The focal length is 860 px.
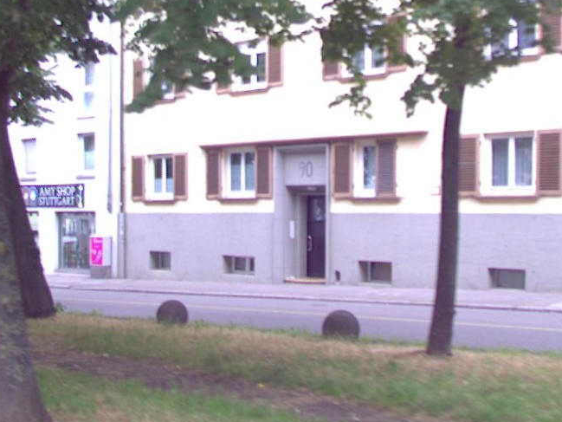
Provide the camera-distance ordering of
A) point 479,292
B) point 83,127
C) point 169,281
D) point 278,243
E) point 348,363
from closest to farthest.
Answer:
point 348,363
point 479,292
point 278,243
point 169,281
point 83,127

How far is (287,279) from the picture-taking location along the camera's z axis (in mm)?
23762

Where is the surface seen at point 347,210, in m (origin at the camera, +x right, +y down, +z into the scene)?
(1.72, -0.01, 22.22)

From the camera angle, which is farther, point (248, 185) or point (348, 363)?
point (248, 185)

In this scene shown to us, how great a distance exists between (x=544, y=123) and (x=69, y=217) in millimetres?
20217

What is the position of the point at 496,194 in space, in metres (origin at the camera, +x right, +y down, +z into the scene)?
(4.91, -0.36, 19.62)

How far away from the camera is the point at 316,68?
75.3 ft

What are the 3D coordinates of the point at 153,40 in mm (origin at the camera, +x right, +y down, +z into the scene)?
(-689, -898, 4705)

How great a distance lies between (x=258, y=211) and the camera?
24263 millimetres

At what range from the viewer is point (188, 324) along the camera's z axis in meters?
12.7

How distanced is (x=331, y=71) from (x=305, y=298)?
19.9 feet

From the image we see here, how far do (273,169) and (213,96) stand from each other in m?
3.20

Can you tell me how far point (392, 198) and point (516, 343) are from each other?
1006 cm

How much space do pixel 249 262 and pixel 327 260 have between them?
3.29 m

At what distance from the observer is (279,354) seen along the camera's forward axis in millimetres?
8580

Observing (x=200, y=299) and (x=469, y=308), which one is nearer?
(x=469, y=308)

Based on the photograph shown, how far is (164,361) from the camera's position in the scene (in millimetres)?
8696

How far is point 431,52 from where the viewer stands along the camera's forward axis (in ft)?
27.0

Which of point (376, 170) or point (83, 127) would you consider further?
point (83, 127)

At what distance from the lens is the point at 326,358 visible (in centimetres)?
837

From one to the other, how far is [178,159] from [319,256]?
5581 millimetres

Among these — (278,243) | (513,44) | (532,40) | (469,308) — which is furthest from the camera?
(278,243)

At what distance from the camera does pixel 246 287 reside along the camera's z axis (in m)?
23.7
